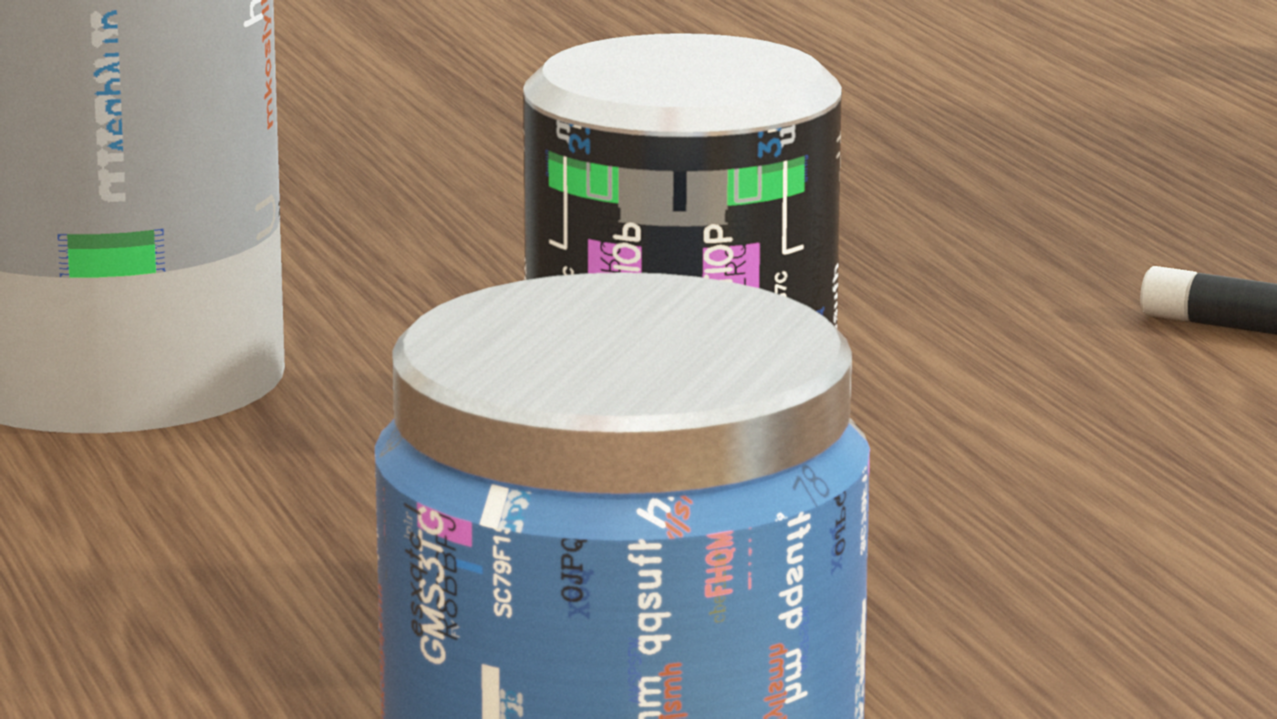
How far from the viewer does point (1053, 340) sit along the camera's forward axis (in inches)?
39.72

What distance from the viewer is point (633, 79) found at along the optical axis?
2.593ft

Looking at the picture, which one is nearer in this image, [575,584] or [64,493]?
[575,584]

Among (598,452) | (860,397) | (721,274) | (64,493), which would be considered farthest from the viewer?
(860,397)

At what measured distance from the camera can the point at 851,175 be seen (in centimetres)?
115.1

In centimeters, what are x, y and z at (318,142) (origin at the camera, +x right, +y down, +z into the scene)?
(-9.8, -6.7, 118.4)

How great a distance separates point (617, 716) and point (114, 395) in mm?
318

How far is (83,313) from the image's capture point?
93.3 cm

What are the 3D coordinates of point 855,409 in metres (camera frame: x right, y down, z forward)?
(0.054, 0.012, 0.960)

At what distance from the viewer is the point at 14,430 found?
945 mm

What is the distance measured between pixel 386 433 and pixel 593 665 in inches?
2.51

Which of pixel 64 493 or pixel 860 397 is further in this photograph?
pixel 860 397

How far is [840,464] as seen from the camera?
0.668m

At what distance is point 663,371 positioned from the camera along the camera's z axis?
66.2 cm

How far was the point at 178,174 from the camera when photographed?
929 mm

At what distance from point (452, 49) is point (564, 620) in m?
0.659

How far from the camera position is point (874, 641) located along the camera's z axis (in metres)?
0.824

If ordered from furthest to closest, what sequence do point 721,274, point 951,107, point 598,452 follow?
point 951,107 → point 721,274 → point 598,452

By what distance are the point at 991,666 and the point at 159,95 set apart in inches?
9.94

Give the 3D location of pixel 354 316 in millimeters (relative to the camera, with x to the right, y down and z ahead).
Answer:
(-76, -12, 1028)

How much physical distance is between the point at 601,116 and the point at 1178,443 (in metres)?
0.225

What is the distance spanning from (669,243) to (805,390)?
0.126 m
